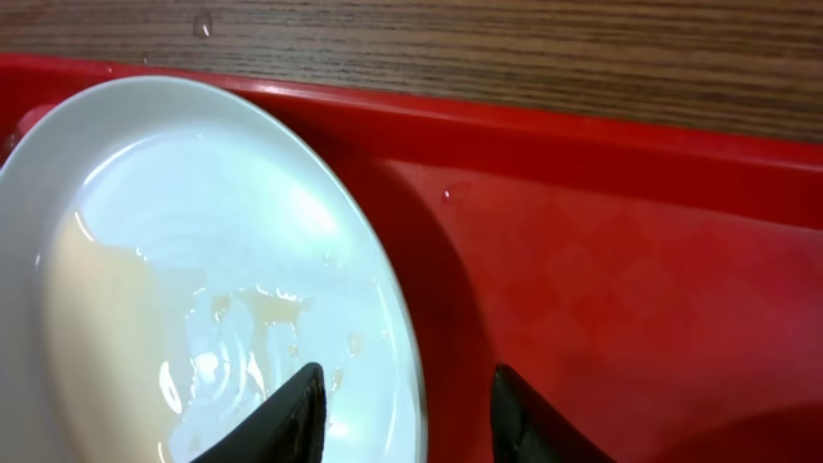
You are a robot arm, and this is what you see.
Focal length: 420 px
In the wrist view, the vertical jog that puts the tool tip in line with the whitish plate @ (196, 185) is 0.029 m up.
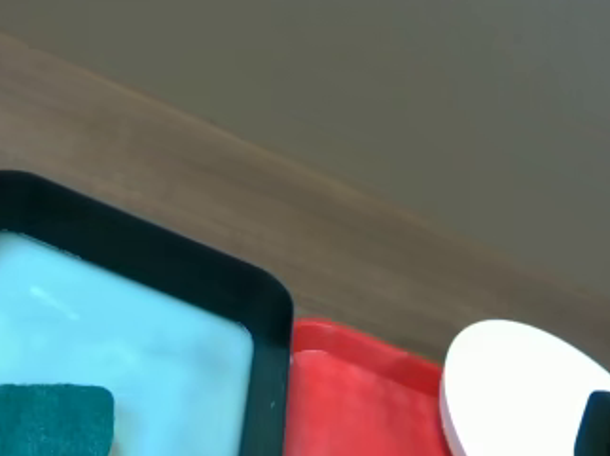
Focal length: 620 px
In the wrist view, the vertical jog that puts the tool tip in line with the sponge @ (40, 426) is 0.106 m down.
